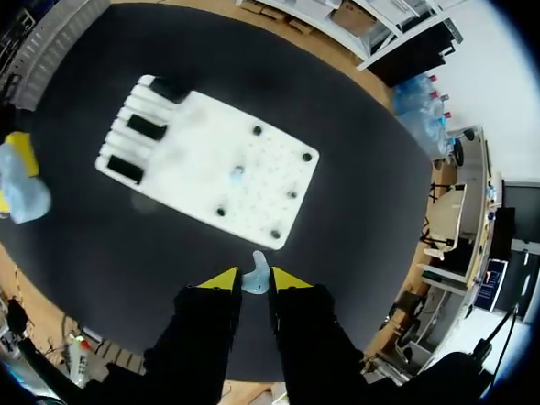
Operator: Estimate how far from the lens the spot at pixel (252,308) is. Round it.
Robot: around 11 in
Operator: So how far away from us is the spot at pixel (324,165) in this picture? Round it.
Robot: around 11 in
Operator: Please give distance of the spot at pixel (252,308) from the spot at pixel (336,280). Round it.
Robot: around 6 in
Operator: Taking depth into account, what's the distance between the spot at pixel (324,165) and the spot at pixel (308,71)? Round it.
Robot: around 7 in
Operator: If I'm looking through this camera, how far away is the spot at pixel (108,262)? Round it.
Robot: around 8 in
